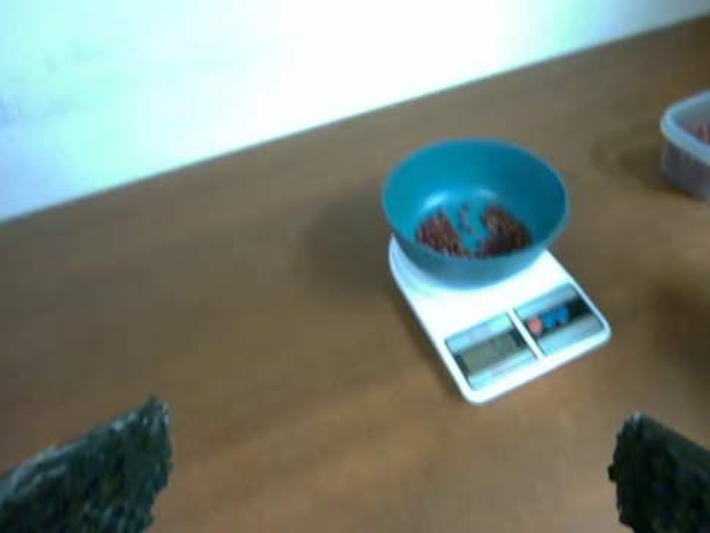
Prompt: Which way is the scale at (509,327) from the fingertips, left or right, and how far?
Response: right by 10.1 centimetres

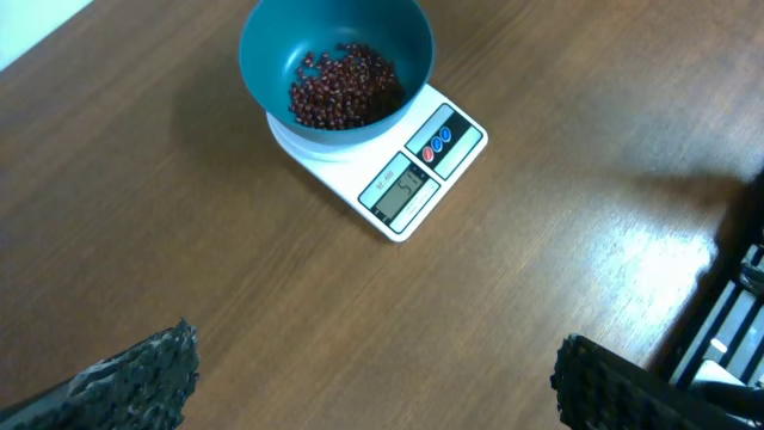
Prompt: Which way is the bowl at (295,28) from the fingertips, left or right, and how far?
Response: left by 8.7 centimetres

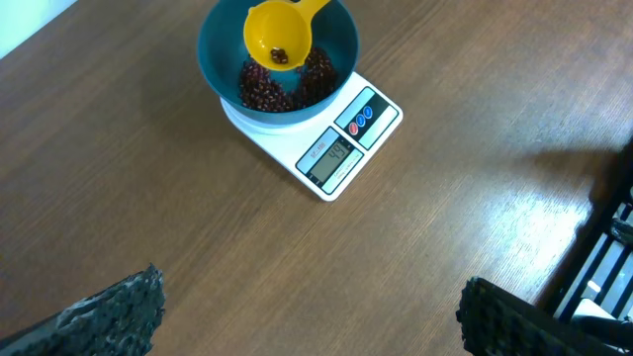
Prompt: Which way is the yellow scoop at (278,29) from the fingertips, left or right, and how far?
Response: left by 3.8 centimetres

